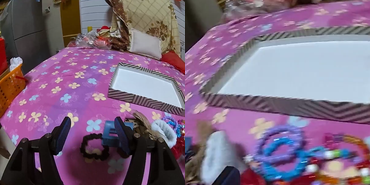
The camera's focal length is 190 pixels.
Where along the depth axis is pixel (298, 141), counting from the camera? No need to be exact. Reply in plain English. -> Somewhere near 21 cm.
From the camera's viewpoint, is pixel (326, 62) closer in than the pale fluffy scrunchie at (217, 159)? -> Nope
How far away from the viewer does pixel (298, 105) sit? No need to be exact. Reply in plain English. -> 24 cm from the camera.
